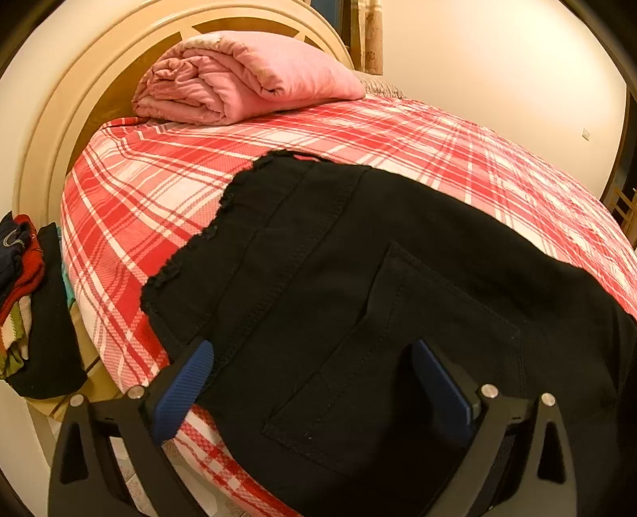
Q: Looking at this photo, what's the depth of the back pocket at pixel (394, 359)?
A: 9 cm
Q: How distant is the red plaid bedspread at pixel (439, 150) from the back pocket at pixel (394, 359)?
A: 38 cm
Q: Is distance camera to the rolled pink blanket at pixel (242, 78) smaller than 23 cm? Answer yes or no.
A: no
Q: Compute the depth of the red plaid bedspread at pixel (439, 150) in camera coordinates.
A: 35 cm
Q: Estimate the distance from the camera to pixel (391, 266).
A: 11 cm
Q: Find the distance between pixel (198, 327) and the camera.
A: 10 cm
Q: Need depth of pixel (254, 258) from the camera.
A: 11 cm
Q: What depth would a depth sensor at the camera report for pixel (427, 166)?
A: 27 cm
